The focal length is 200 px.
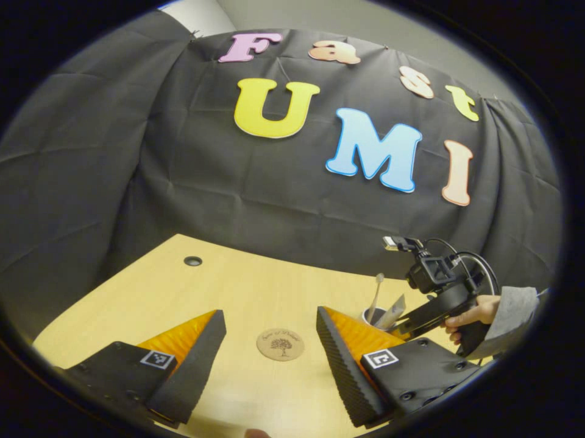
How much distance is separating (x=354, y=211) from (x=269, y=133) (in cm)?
55.3

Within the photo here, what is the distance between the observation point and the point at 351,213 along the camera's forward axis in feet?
2.78

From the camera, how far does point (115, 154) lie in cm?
57.8

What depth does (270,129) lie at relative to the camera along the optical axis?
797 mm

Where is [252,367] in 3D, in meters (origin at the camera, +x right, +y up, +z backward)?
(-0.064, -0.312, -0.255)

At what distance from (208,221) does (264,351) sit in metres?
0.69

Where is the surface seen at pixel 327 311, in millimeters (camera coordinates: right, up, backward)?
(29, -81, -133)

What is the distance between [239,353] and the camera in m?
0.28

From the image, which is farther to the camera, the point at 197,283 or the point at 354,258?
the point at 354,258

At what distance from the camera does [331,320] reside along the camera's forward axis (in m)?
0.12

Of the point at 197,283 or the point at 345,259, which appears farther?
the point at 345,259

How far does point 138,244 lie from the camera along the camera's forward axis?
2.808 feet

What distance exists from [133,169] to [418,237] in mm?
1541

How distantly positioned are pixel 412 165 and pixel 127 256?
1.67 metres

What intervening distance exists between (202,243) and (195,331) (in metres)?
0.67

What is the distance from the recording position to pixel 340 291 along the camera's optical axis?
2.032ft

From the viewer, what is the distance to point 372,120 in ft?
2.52

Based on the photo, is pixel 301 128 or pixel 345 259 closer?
pixel 301 128

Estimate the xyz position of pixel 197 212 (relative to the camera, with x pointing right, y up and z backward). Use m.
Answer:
(-0.436, 0.039, -0.824)

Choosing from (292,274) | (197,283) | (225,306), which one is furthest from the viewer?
(292,274)

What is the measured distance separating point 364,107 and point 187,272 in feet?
3.50

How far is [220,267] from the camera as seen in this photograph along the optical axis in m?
0.58

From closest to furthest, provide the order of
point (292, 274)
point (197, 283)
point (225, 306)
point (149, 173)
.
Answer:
point (225, 306), point (197, 283), point (292, 274), point (149, 173)
